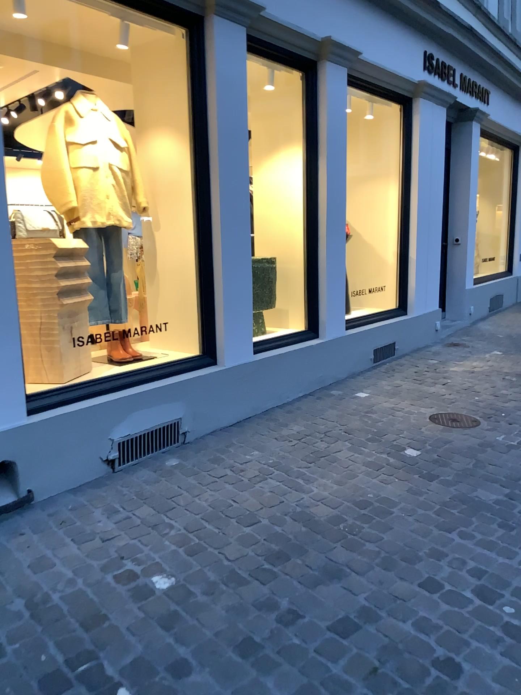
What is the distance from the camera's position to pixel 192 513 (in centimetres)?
270

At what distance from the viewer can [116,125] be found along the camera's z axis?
375 centimetres

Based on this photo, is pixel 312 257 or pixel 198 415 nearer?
pixel 198 415

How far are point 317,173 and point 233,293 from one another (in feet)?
4.74

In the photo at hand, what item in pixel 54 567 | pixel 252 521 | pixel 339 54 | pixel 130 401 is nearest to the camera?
pixel 54 567

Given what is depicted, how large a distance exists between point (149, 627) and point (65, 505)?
104 cm

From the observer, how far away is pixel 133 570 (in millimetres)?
2242

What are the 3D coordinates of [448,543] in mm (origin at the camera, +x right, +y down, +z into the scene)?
(794, 856, 2430)

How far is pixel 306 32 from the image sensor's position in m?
4.22

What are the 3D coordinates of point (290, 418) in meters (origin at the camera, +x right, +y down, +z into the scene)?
(0.22, 0.55, 4.05)

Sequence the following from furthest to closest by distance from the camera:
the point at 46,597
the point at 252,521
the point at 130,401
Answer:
1. the point at 130,401
2. the point at 252,521
3. the point at 46,597

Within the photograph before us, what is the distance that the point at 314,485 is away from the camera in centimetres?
299

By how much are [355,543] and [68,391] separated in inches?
65.1

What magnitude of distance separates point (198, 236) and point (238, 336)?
73cm

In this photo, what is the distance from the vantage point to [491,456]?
3.31 meters

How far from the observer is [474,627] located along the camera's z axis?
1923 mm

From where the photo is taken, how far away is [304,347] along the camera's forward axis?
464 centimetres

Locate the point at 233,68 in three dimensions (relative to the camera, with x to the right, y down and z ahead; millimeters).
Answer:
(-166, -1729, 3664)

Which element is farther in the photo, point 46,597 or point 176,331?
point 176,331

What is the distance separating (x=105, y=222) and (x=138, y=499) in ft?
5.92

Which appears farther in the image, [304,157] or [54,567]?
[304,157]

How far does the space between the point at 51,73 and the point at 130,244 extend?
4.08 ft

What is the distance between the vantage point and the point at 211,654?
181 centimetres
